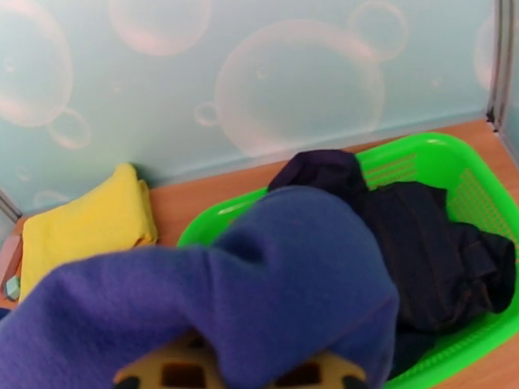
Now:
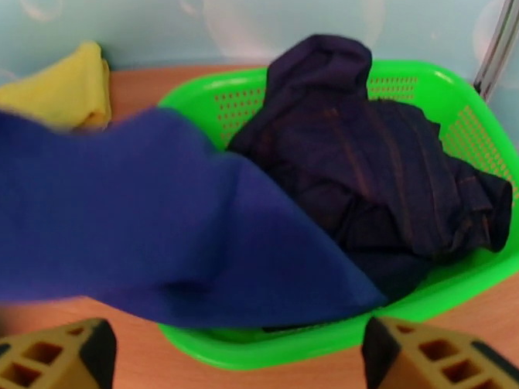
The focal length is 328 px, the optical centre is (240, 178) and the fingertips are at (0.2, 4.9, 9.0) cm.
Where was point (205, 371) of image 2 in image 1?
out of view
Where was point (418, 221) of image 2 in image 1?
[419, 300]
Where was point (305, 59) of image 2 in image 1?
[298, 175]
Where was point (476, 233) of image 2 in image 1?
[476, 302]
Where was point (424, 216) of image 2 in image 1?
[426, 295]
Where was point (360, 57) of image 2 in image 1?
[342, 167]
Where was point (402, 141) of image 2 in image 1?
[399, 230]
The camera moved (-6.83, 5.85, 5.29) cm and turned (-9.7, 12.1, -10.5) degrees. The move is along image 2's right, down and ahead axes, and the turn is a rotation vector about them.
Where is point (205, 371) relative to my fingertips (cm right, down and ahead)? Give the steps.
Match in image 1: out of view, so can't triangulate
Depth by eye: about 25.0 cm
Right of the camera: about -3.1 cm
Down from the camera: about 17.1 cm
From the fingertips = (right, down, depth) - fingertips = (-3.1, 17.1, 25.0) - (0.2, 4.9, 9.0) = (-3.3, 12.2, 16.0) cm
Between the fingers? no
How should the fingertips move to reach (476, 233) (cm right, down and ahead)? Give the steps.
Match in image 1: (476, 302)
Lens distortion: small
With the camera's turn undone = (476, 302) rotated by (9.7, -12.1, 10.5) degrees = (358, 261)
Shift in x = 358 - 476 = -118 px
Pixels from centre = 358 - 240 = 118 px
Depth = (focal length * move right - pixels from centre * move ahead) / shift = (328 * (-6.83) - 118 * 5.29) / (-118) = (-2240.24 - 624.22) / (-118) = -2864.46 / (-118) = 24.3 cm
Right of the camera: about 22.6 cm
Down from the camera: about 5.2 cm
From the fingertips = (right, down, depth) - fingertips = (22.6, 5.2, 24.3) - (0.2, 4.9, 9.0) = (22.4, 0.3, 15.3) cm
Between the fingers? no
